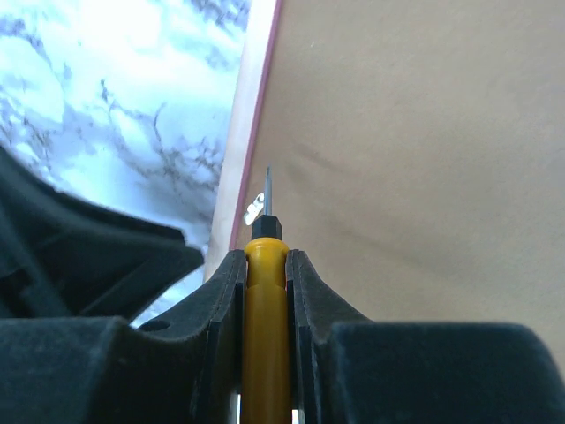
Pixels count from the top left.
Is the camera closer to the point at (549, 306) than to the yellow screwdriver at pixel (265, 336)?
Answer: no
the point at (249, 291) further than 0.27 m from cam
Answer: no
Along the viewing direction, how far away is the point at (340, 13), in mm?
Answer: It's about 185 mm away.
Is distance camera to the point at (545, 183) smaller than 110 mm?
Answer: no
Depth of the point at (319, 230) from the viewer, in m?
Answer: Approximately 0.219 m.
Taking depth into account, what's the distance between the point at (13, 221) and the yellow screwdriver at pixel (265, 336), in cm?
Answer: approx 11.5 cm
